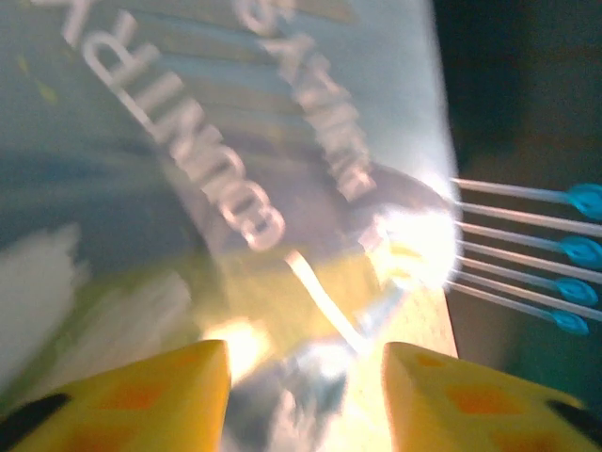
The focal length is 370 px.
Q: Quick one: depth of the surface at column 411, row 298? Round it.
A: 26 centimeters
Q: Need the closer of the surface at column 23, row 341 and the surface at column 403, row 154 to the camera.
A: the surface at column 23, row 341
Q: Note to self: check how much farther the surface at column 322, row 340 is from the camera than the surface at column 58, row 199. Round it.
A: 7 centimeters
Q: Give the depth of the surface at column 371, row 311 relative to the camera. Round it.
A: 16 centimeters
